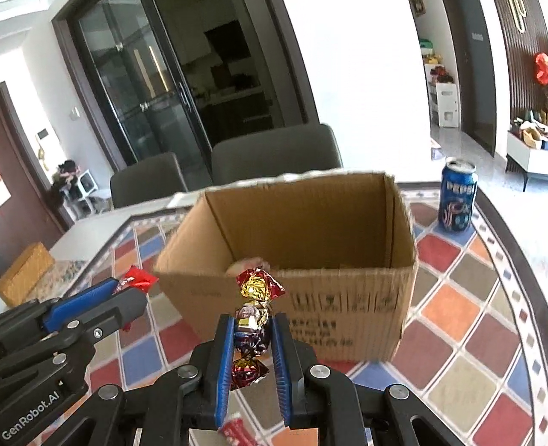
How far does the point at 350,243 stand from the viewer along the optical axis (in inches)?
12.97

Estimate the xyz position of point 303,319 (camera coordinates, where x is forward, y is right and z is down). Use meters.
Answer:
(0.210, 0.025, 0.080)

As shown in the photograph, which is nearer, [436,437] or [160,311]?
[436,437]

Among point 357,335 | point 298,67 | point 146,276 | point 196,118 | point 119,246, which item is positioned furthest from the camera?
point 196,118

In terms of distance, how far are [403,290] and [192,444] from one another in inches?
10.32

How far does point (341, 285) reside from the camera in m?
0.174

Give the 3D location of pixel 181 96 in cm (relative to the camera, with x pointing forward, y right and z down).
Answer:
(142.6, -55.0, -79.4)

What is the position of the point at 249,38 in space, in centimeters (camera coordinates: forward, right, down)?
(128.9, -11.9, -110.6)

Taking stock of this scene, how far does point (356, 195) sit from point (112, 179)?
1.017 meters

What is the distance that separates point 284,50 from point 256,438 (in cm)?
146.5

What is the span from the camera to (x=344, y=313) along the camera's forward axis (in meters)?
0.193

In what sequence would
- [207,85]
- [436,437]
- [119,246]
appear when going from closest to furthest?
[436,437]
[119,246]
[207,85]

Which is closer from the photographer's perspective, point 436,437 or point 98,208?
point 436,437

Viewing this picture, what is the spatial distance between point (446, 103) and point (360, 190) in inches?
134.21

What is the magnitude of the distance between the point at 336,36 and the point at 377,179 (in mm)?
1133

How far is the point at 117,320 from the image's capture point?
0.357 ft

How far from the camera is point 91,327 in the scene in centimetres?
9.3

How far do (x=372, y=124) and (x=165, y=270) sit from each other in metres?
1.297

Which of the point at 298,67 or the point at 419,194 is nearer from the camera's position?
the point at 419,194

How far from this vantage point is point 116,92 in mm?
1489

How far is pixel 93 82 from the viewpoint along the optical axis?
141.1 centimetres

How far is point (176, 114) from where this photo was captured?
61.08 inches

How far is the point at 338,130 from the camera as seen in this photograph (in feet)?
4.251
